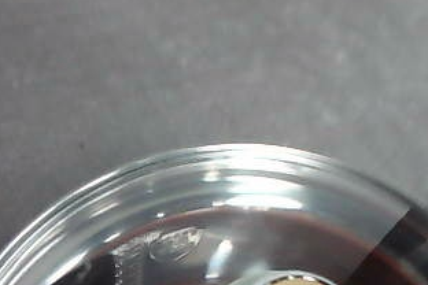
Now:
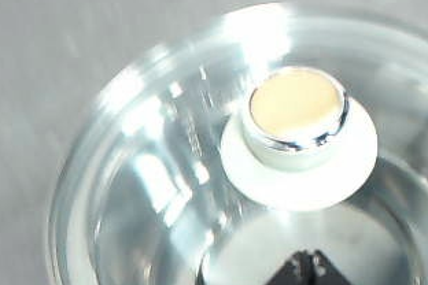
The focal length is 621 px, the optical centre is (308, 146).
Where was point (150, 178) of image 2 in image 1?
out of view
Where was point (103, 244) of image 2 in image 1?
out of view
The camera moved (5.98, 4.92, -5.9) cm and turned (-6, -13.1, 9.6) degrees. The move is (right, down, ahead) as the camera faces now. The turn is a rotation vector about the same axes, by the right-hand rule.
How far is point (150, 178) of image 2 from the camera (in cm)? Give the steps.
Same point in image 1: out of view, so can't triangulate
Depth by eye ≈ 34.7 cm
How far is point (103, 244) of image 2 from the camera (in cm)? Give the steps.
Same point in image 1: out of view, so can't triangulate
Depth by eye ≈ 30.3 cm
